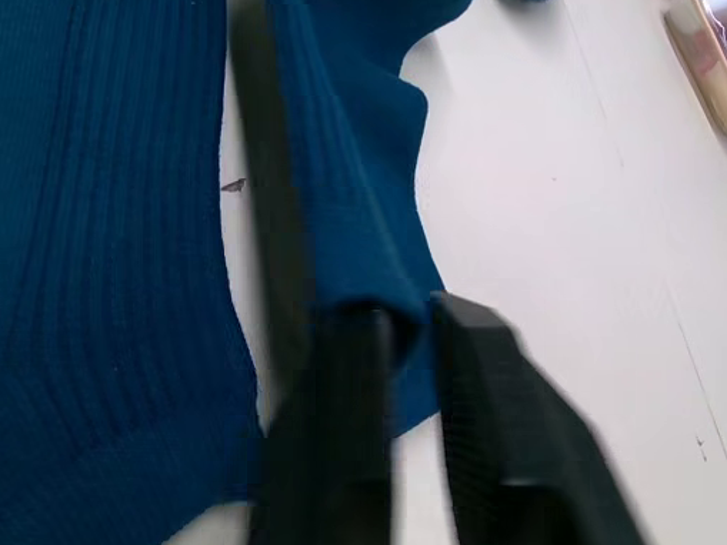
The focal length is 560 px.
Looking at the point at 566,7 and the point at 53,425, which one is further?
the point at 566,7

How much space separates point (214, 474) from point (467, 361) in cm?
5.9

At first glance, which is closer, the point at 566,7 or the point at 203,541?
the point at 203,541

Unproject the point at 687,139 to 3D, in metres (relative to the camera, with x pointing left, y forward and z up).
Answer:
(-0.221, 0.376, 0.091)

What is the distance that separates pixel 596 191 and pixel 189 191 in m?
0.203

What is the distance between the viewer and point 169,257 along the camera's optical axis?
115 millimetres

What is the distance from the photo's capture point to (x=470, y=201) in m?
0.195

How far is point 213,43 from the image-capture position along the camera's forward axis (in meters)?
0.140

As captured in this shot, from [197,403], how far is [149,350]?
14mm

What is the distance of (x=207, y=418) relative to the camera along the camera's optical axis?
0.109m

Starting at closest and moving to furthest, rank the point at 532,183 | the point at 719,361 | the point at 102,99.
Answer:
the point at 102,99, the point at 532,183, the point at 719,361

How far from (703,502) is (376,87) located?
0.220 meters

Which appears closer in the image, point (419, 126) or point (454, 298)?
point (454, 298)

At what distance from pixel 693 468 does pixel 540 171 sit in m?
0.144

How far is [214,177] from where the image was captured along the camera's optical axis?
12.8 cm

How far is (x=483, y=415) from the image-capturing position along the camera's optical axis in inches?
2.63

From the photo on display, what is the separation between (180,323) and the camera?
11.2 cm

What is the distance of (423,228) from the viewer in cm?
16.7

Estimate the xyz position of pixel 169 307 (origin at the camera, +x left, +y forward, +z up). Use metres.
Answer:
(0.039, 0.111, -0.007)

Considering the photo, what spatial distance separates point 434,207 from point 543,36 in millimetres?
155

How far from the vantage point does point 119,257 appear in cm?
10.9

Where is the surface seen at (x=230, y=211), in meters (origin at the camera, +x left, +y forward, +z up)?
(0.031, 0.131, 0.014)

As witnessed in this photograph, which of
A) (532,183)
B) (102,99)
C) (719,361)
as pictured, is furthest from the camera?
(719,361)
